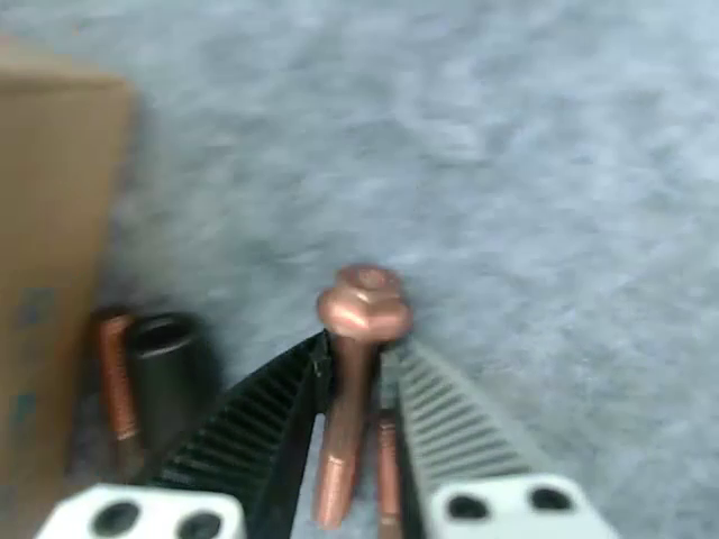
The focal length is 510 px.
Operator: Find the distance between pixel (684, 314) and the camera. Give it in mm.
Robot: 116 mm
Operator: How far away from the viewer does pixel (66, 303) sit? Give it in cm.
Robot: 10.6 cm
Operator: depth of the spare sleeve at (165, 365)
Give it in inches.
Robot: 4.4 in
